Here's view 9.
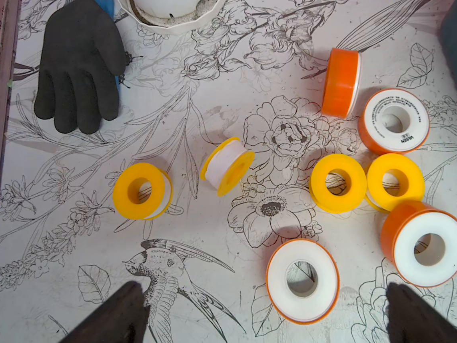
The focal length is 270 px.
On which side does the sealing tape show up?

left

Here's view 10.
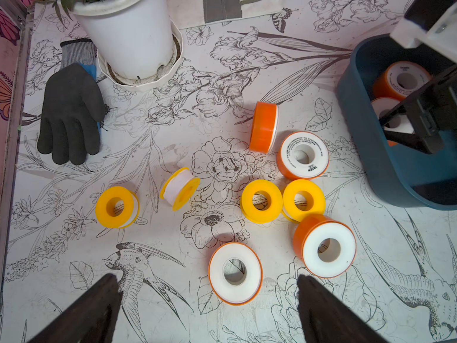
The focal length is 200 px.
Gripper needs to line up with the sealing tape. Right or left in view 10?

left

